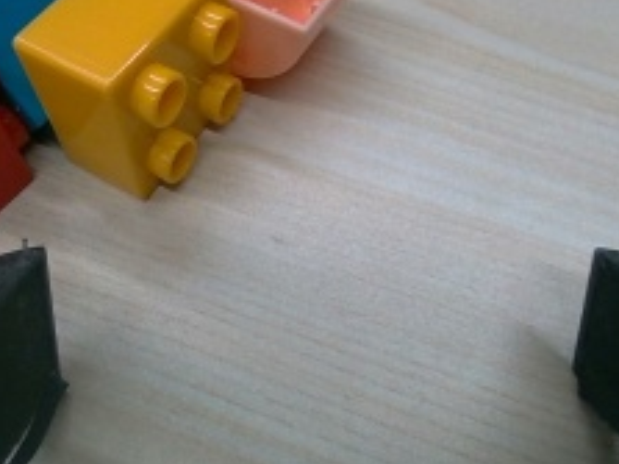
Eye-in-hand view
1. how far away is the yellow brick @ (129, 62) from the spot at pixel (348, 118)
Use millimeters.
Around 52 mm, point to point.
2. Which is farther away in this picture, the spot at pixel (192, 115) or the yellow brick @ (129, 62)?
The spot at pixel (192, 115).
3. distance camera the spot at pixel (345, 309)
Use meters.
That's 0.106 m.
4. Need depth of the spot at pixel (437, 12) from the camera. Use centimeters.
Close to 14.3 cm.
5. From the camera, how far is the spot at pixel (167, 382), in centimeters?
It's about 9.8 cm away.
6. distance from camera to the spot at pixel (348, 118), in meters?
It's roughly 0.126 m from the lens.
